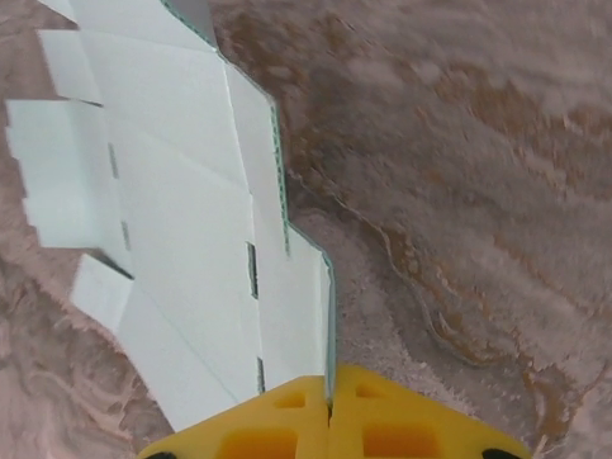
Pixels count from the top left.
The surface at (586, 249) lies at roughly 9 inches from the camera.
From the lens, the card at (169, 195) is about 8 inches away.
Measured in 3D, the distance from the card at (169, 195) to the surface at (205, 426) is 6 inches.
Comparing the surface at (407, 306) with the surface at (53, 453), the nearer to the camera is the surface at (407, 306).
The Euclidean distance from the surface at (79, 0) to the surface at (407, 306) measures 8 inches.
